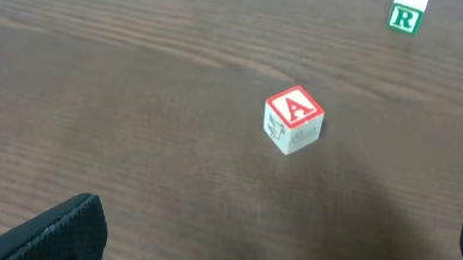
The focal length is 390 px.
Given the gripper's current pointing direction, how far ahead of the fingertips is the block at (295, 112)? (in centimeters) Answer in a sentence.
The block at (295, 112) lies ahead of the gripper tips, along the gripper axis, by 15.4 centimeters.
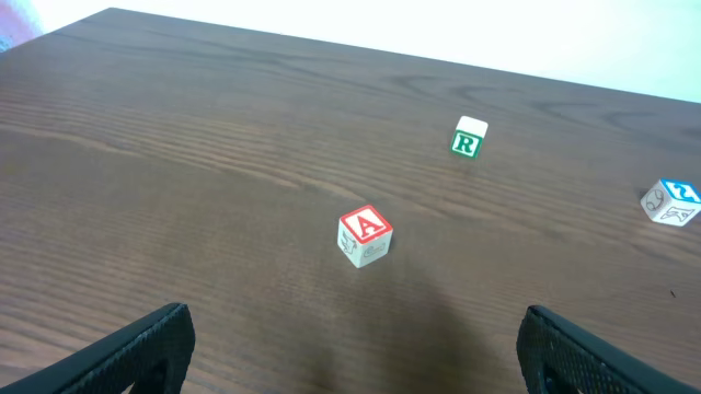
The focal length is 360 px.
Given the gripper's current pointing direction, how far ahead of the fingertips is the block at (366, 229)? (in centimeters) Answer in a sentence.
The block at (366, 229) lies ahead of the gripper tips, along the gripper axis, by 15.4 centimeters.
